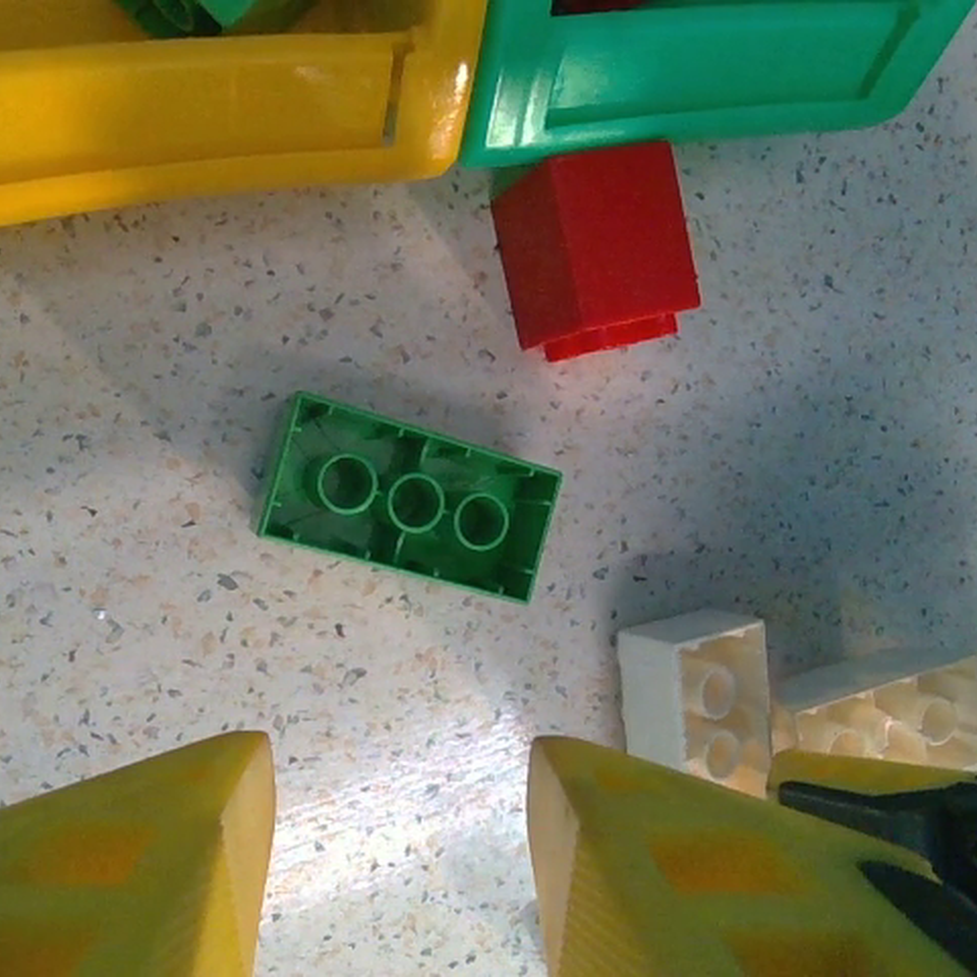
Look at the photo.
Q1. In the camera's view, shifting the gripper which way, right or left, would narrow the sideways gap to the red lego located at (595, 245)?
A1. right

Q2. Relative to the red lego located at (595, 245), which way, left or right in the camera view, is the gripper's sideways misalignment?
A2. left

